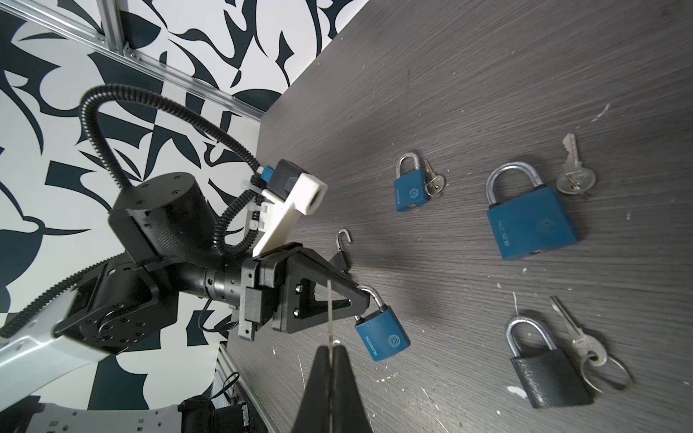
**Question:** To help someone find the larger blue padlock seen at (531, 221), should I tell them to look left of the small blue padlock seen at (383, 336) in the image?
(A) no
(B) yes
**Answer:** (A)

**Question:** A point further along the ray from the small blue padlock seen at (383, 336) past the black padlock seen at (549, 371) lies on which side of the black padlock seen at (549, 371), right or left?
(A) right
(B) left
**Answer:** (A)

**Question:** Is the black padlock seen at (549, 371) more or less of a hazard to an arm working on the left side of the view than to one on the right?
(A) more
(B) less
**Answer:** (B)

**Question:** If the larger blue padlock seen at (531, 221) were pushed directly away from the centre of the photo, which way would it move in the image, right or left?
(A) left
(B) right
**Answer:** (B)

